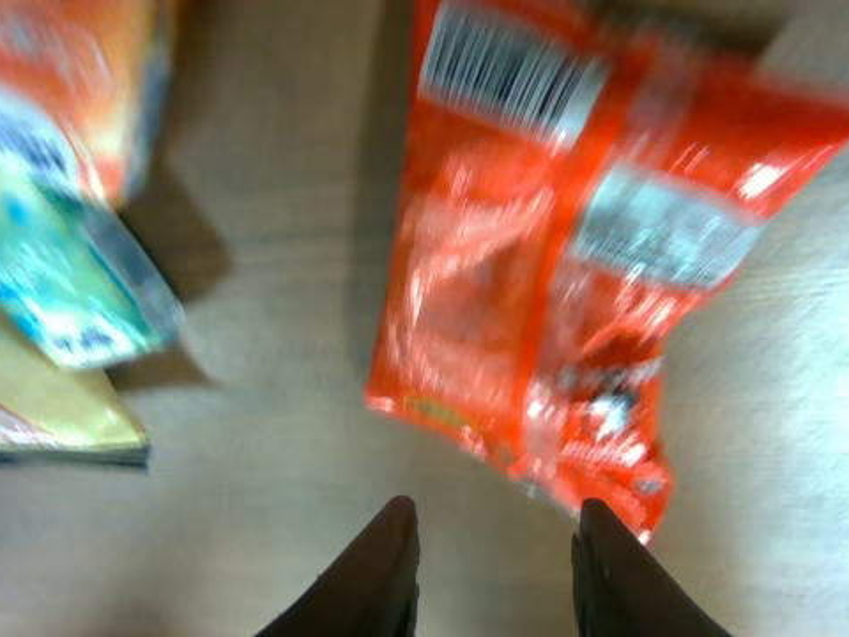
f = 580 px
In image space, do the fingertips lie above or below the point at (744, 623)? Above
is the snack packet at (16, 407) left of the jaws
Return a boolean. True
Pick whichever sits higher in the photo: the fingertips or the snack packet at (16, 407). The snack packet at (16, 407)
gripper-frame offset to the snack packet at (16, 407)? 7.0 inches to the left, 1.8 inches down, 4.1 inches forward
